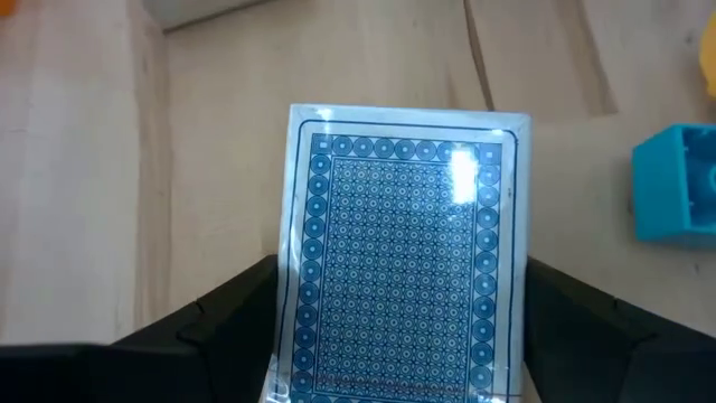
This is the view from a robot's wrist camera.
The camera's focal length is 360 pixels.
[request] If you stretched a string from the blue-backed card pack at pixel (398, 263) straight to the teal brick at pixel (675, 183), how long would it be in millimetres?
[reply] about 81 mm
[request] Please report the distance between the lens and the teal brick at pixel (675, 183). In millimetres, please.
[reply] about 99 mm
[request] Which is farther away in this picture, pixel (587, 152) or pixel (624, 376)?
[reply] pixel (587, 152)
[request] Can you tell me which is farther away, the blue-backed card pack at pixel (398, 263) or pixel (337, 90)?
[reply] pixel (337, 90)
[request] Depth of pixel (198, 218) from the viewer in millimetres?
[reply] about 118 mm
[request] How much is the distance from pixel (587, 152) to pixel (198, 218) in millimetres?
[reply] about 130 mm
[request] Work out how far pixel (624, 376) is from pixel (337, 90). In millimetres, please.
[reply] about 110 mm
